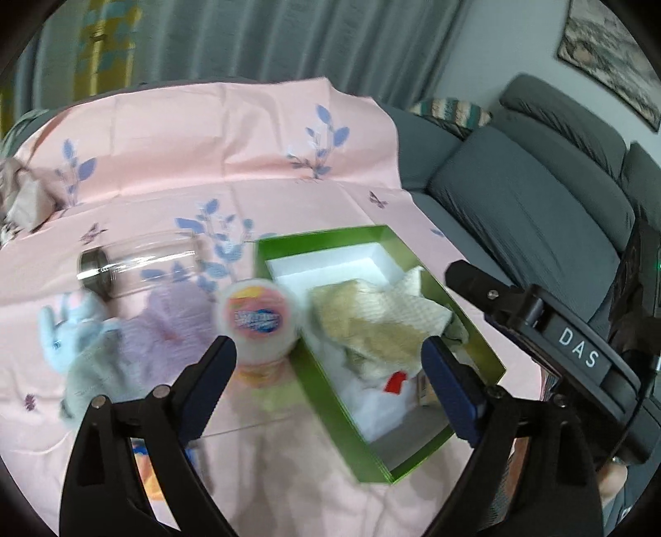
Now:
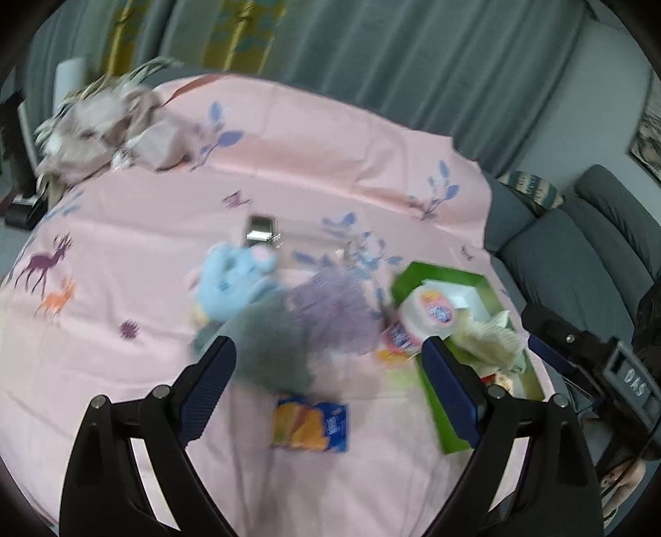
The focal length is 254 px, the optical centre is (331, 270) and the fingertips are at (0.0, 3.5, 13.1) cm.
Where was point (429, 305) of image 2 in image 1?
[241, 311]
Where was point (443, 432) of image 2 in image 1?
[348, 459]
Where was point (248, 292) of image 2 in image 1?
[71, 344]
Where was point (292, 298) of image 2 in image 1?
[118, 334]
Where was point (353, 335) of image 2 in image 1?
[191, 358]
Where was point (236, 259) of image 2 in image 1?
[67, 309]
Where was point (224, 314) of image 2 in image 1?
[64, 371]
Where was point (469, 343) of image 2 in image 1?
[360, 332]
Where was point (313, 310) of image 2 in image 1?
[135, 343]
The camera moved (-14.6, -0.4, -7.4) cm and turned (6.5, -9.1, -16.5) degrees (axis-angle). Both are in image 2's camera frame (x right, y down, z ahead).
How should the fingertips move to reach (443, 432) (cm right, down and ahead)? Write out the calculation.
In image 1: (348, 459)
Lens distortion: too large to triangulate
Estimated depth ≈ 23.9 cm
Right of the camera ≈ 13.5 cm
Down from the camera ≈ 19.7 cm
From the fingertips = (right, down, depth) − fingertips = (13.5, 19.7, 23.9) − (0.0, 3.5, 13.1) = (13.5, 16.2, 10.8) cm
Between the fingers? no
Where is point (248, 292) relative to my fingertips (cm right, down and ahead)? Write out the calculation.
In image 1: (71, 344)
Lens distortion: too large to triangulate
Estimated depth ≈ 23.6 cm
Right of the camera ≈ -8.1 cm
Down from the camera ≈ 2.2 cm
From the fingertips = (right, down, depth) − fingertips = (-8.1, 2.2, 23.6) − (0.0, 3.5, 13.1) = (-8.1, -1.3, 10.5) cm
Between the fingers? no
